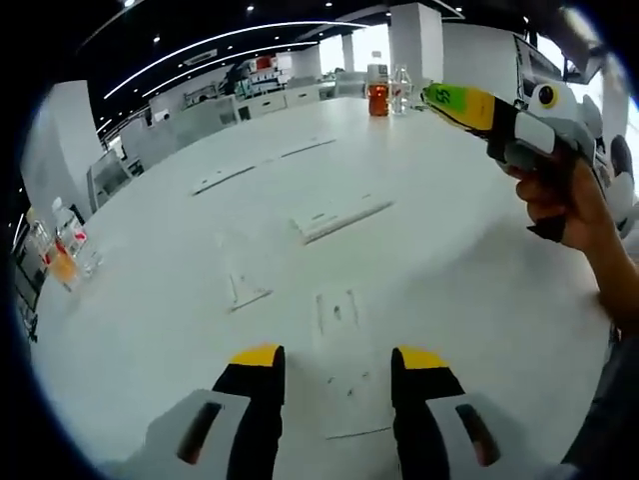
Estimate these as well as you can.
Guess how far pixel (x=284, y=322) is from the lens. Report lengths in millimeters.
Around 143 mm
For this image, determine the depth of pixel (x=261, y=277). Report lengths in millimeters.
Around 173 mm
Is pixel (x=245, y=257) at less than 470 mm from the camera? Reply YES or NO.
YES
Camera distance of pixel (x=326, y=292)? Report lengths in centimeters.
Around 15.9 cm
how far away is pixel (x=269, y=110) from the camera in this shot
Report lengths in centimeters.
Around 179.0 cm
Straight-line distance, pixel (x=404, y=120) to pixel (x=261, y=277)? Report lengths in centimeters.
Around 57.5 cm
